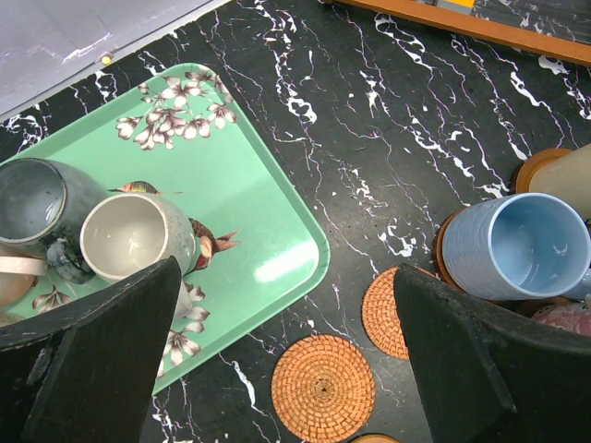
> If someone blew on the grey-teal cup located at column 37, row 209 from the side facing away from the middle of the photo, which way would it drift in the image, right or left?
right
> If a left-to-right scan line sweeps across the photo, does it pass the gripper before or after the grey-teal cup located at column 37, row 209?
after
